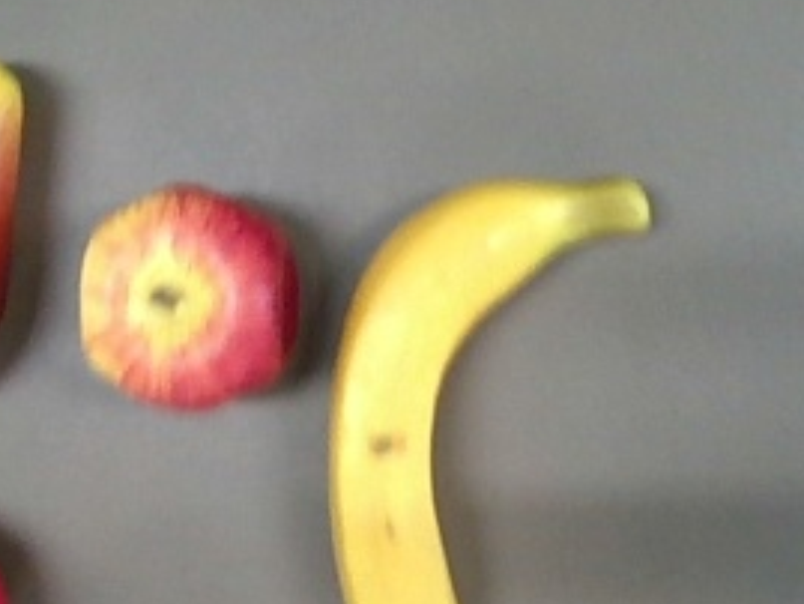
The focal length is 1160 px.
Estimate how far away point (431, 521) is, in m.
0.366
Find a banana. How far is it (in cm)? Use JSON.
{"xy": [464, 255], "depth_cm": 35.4}
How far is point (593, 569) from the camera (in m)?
0.390
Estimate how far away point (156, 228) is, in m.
0.340
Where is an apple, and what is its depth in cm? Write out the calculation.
Location: (192, 279)
Endpoints: (189, 183), (189, 408)
Span in pixels = 408 - 183 = 225 px
True span ≈ 6.7 cm
Distance from the camera = focal length × true span / span in pixels = 1160 × 6.7 / 225 = 34.5 cm
